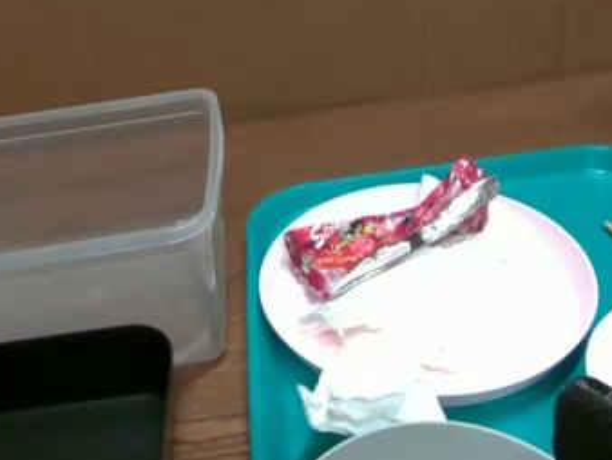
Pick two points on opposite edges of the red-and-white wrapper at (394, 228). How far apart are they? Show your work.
True span ≈ 11.3 cm
Endpoints: (293, 270), (461, 201)
Apparent span = √((461 - 293)² + (270 - 201)²) = 182 px
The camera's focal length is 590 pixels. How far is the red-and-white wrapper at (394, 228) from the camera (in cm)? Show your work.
Depth = focal length · true span / apparent span = 590 · 11.3 / 182 = 36.6 cm
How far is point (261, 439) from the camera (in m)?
0.266
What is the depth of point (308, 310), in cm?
33.9
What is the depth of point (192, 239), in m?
0.273
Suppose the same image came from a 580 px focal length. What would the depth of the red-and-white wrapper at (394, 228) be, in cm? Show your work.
Depth = focal length · true span / apparent span = 580 · 11.3 / 182 = 36.0 cm
